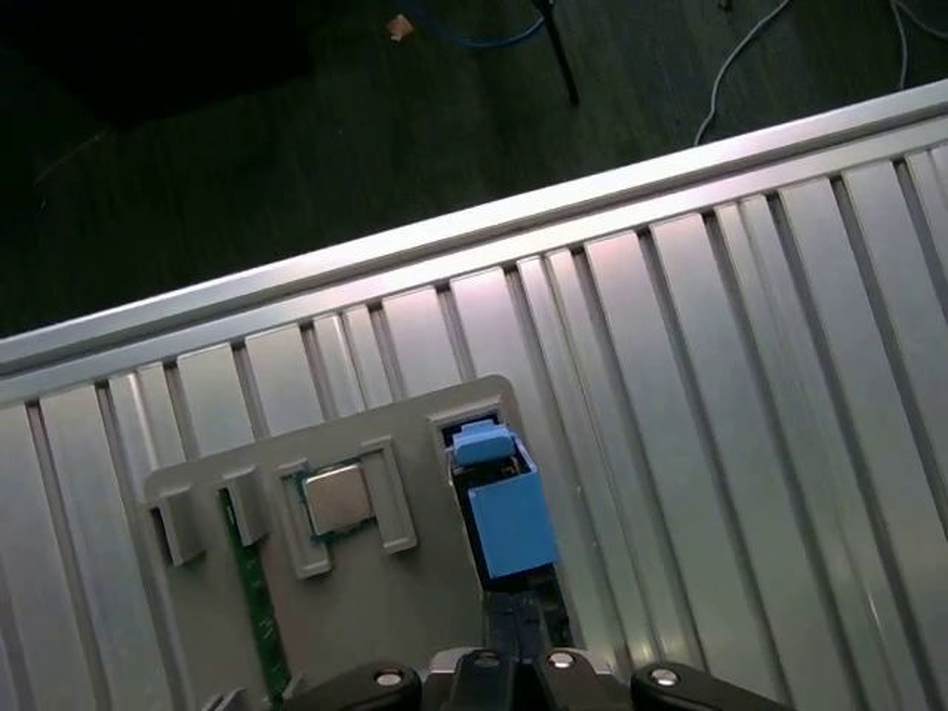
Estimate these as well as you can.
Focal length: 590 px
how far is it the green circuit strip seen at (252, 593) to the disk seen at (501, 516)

18.7 centimetres

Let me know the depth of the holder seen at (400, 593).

31.1 centimetres

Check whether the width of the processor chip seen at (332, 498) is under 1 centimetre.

nope

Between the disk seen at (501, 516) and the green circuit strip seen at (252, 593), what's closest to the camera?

the disk

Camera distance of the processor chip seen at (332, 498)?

30.4 centimetres

